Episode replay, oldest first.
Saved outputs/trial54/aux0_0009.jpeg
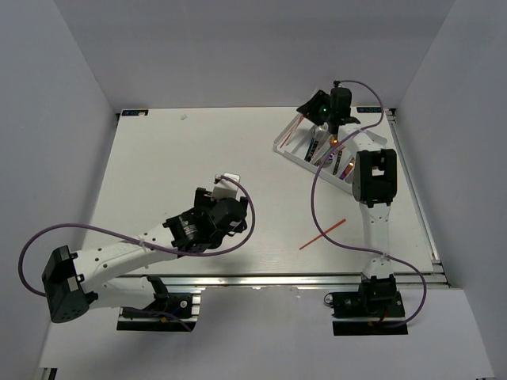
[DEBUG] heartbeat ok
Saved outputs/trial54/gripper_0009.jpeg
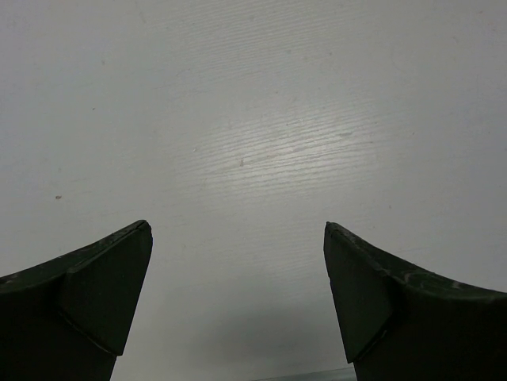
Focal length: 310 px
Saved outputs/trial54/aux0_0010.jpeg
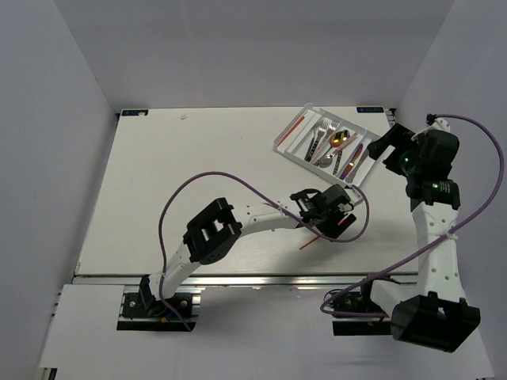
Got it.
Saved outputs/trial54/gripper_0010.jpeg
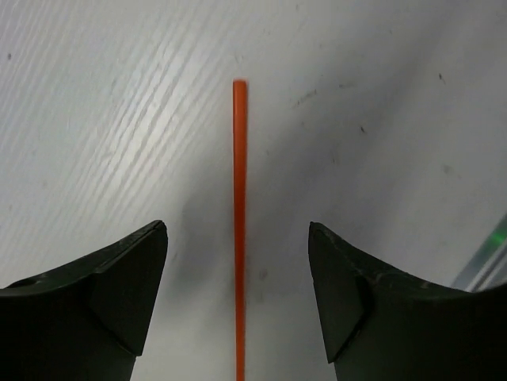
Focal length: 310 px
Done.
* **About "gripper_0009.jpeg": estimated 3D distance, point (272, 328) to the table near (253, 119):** 20.0 cm
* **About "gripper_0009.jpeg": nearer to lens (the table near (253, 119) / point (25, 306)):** point (25, 306)
